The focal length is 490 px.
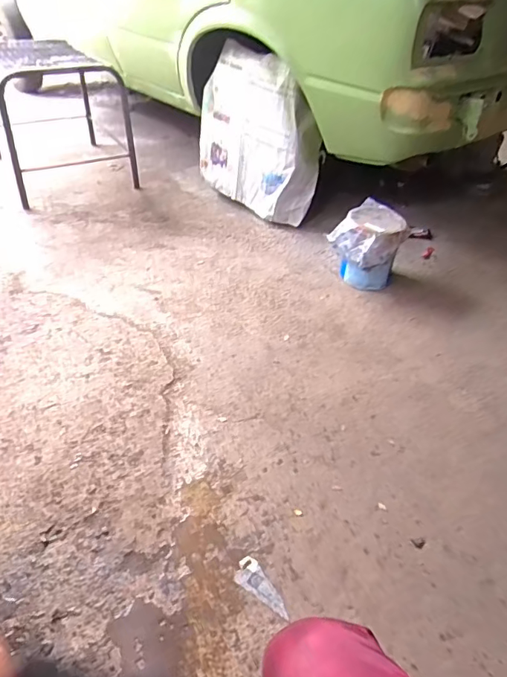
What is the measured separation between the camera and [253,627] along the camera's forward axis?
772 millimetres

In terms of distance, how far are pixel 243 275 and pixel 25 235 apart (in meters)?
0.828

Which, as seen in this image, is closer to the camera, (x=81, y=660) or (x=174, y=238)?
(x=81, y=660)

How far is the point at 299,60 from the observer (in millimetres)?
1579

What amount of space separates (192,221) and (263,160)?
348mm

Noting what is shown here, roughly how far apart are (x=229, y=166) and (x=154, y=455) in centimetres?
133.0

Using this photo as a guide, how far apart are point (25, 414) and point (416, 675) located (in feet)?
2.899

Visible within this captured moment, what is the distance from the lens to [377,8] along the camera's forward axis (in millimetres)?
1359

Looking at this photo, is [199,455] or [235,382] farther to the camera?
[235,382]

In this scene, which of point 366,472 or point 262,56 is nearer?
point 366,472

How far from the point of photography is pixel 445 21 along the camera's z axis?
1.879 meters

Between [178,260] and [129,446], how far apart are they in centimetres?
77.5

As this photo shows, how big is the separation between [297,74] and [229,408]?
3.780ft

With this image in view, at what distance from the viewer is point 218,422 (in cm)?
108.9

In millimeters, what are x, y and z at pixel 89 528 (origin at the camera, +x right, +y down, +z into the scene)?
(-294, 341, 884)

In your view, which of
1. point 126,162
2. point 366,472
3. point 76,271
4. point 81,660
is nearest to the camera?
point 81,660

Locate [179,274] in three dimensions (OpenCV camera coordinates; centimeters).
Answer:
(-23.6, -20.5, 156.9)

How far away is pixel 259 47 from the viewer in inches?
65.47

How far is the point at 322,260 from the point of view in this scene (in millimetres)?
1695

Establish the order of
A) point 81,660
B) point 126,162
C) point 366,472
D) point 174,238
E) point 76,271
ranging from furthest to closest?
1. point 126,162
2. point 174,238
3. point 76,271
4. point 366,472
5. point 81,660

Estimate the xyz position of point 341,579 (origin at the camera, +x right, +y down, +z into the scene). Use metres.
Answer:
(0.148, 0.406, 0.828)

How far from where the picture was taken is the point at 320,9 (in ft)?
4.841

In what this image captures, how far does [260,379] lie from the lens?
3.935ft
